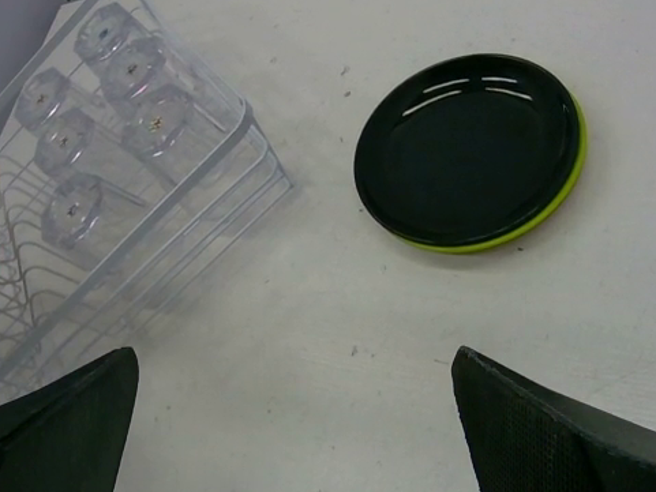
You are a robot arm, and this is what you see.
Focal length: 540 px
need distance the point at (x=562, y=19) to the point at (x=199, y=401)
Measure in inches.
About 15.8 in, straight-line.
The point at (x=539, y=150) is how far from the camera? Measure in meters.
The camera is 0.355 m from the point at (x=539, y=150).
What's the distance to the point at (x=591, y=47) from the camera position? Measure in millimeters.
About 395 mm.
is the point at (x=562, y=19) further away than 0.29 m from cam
Yes
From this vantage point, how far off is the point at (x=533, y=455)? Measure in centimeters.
Looks like 9.8 cm.
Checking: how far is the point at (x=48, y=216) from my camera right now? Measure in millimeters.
Close to 421 mm.
